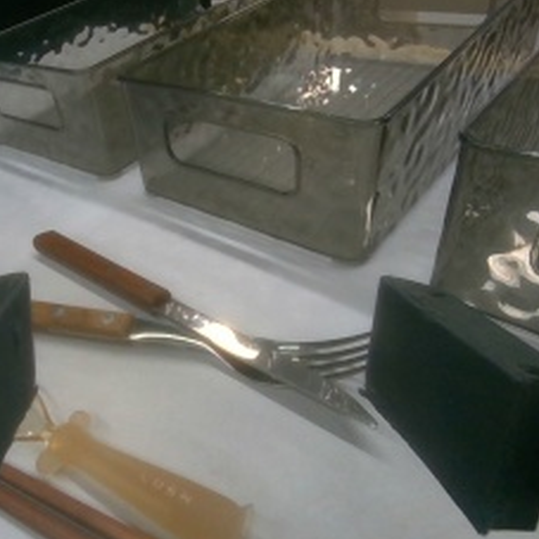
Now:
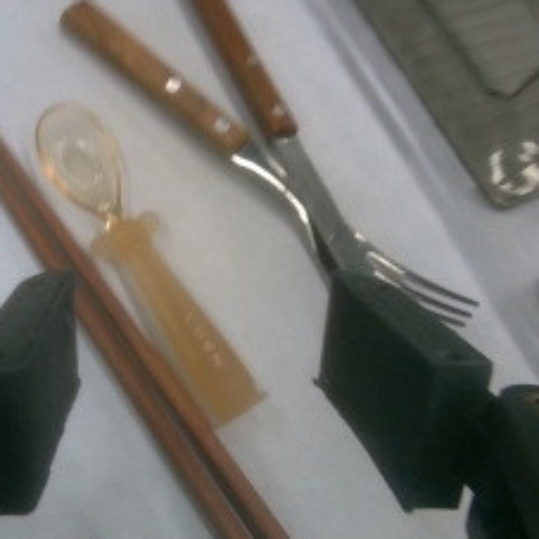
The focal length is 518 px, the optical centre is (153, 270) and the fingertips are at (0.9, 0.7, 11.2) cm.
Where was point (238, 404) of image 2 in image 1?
[228, 531]
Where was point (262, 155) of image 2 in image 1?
[151, 323]
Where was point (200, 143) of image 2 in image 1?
[97, 342]
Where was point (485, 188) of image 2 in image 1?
[339, 255]
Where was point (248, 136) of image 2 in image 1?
[132, 316]
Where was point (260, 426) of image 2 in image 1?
out of view
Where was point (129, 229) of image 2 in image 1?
[63, 433]
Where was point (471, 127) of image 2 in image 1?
[301, 225]
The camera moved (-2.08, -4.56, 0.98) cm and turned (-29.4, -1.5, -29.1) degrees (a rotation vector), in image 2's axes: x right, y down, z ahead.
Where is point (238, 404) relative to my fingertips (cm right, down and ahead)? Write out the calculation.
Same point in image 1: (228, 531)
Lens distortion: small
Without the rotation = (228, 531) rotated by (29.4, 1.5, 29.1) degrees = (173, 262)
Shift in y = 262 − 404 = -142 px
Pixels from centre = 262 − 270 = -8 px
Depth = (focal length × move down − pixels from centre × move ahead) / shift = (518 × (-4.56) − (-8) × 0.98) / (-142) = (-2362.08 − (-7.84)) / (-142) = -2354.24 / (-142) = 16.6 cm
Right of the camera = (x − centre x) × depth / focal length = (238 − 153) × 16.6 / 518 = 2.7 cm
Down from the camera = (y − centre y) × depth / focal length = (404 − 270) × 16.6 / 518 = 4.3 cm
From the fingertips = (right, down, depth) − fingertips = (2.7, 4.3, 16.6) − (0.9, 0.7, 11.2) = (1.8, 3.6, 5.4) cm
Between the fingers? no
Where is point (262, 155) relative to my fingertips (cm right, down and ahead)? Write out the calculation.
Same point in image 1: (151, 323)
Lens distortion: small
Without the rotation = (151, 323) rotated by (29.4, 1.5, 29.1) degrees = (208, 52)
Shift in y = 52 − 155 = -103 px
Pixels from centre = 52 − 270 = -218 px
Depth = (focal length × move down − pixels from centre × move ahead) / shift = (518 × (-4.56) − (-218) × 0.98) / (-103) = (-2362.08 − (-213.64)) / (-103) = -2148.44 / (-103) = 20.9 cm
Right of the camera = (x − centre x) × depth / focal length = (262 − 153) × 20.9 / 518 = 4.4 cm
Down from the camera = (y − centre y) × depth / focal length = (155 − 270) × 20.9 / 518 = -4.6 cm
From the fingertips = (right, down, depth) − fingertips = (4.4, -4.6, 20.9) − (0.9, 0.7, 11.2) = (3.5, -5.3, 9.7) cm
Between the fingers? no
